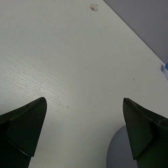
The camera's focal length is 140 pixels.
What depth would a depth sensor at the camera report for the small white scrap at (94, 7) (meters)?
0.413m
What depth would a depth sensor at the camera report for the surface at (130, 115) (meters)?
0.119m
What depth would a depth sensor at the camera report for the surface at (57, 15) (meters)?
0.349m
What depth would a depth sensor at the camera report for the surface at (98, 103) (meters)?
0.383m
